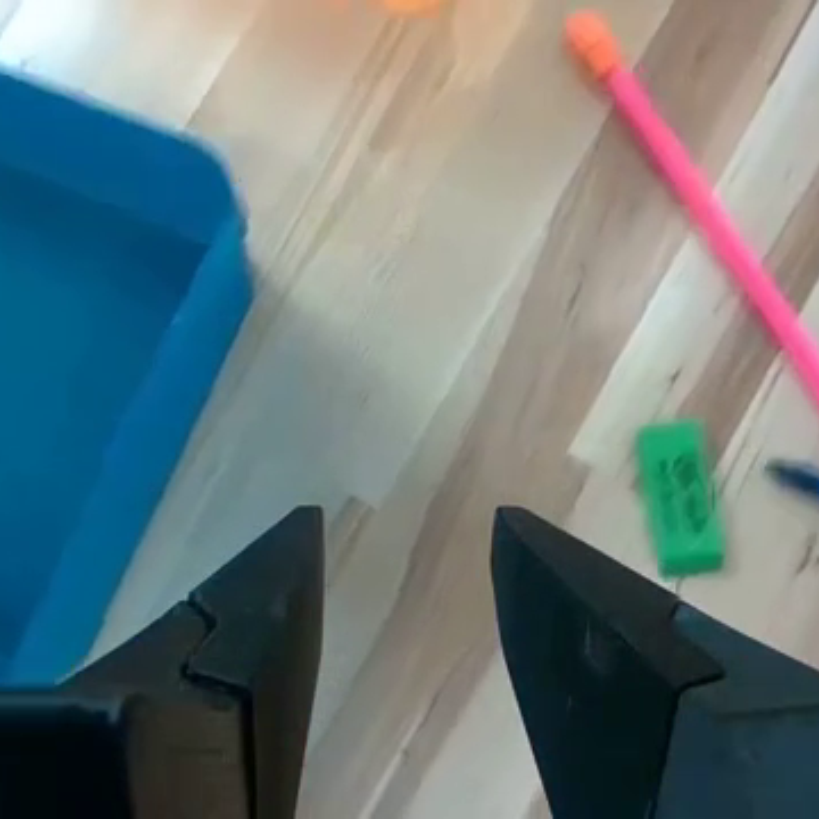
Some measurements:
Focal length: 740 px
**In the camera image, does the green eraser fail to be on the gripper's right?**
no

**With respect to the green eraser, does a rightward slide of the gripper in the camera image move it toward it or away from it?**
toward it

